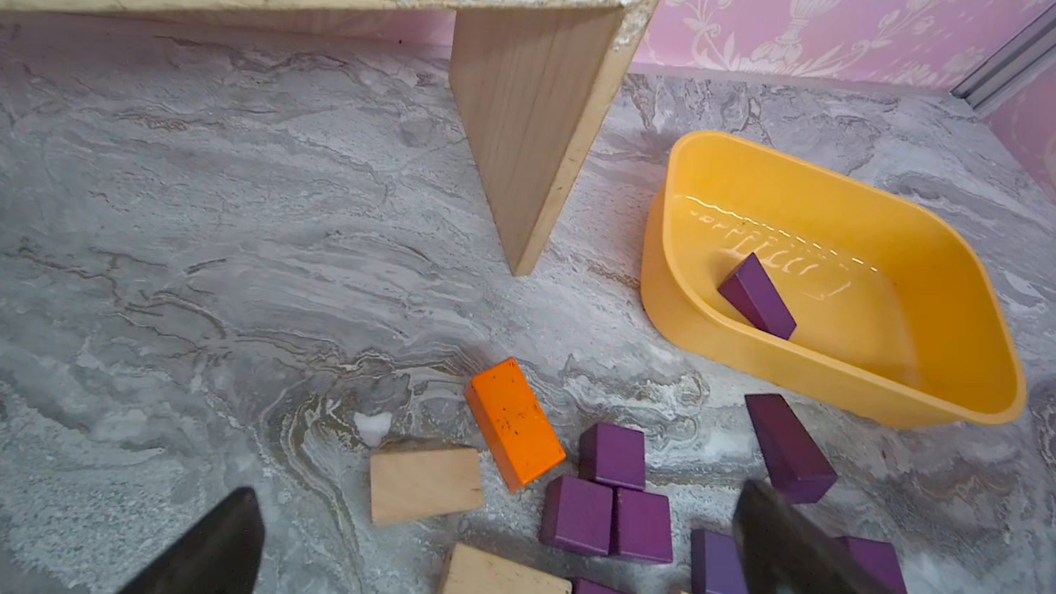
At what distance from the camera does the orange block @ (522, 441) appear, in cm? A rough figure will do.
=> 26 centimetres
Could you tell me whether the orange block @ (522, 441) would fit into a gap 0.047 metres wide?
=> yes
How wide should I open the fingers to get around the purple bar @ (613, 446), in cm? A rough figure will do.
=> 4 centimetres
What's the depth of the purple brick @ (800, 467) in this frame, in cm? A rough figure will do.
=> 29 centimetres
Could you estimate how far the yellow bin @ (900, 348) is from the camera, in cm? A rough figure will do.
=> 38 centimetres
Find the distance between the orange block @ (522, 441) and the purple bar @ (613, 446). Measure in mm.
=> 52 millimetres
